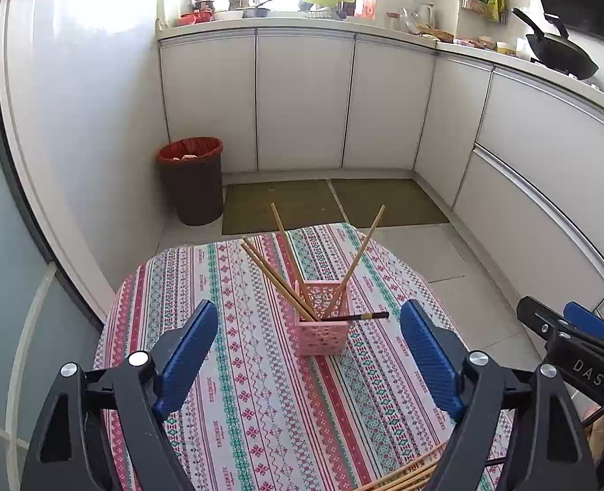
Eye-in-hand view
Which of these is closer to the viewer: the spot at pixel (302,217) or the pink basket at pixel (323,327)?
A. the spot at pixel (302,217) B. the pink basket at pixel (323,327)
B.
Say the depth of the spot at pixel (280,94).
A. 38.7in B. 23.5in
A.
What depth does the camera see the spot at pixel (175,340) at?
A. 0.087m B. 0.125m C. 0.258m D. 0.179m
A.
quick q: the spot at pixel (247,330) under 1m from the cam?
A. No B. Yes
B.
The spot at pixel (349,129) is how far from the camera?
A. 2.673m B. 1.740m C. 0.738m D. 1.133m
D.
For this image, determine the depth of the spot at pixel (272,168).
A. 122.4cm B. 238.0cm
A.
